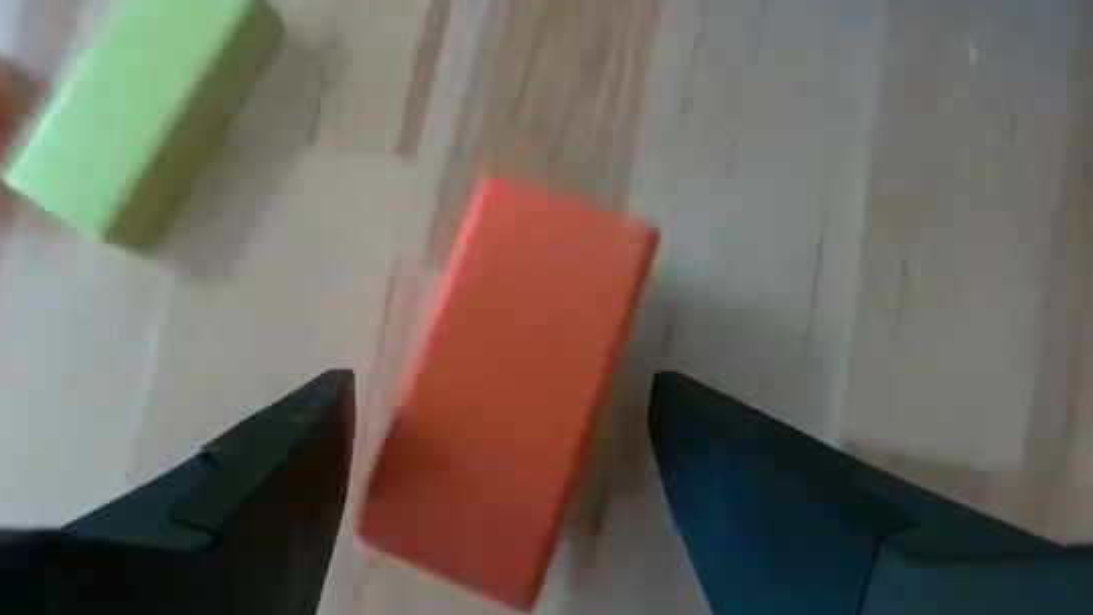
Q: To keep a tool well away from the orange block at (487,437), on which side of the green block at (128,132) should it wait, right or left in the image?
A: Left.
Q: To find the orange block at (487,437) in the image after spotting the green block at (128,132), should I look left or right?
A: Right.
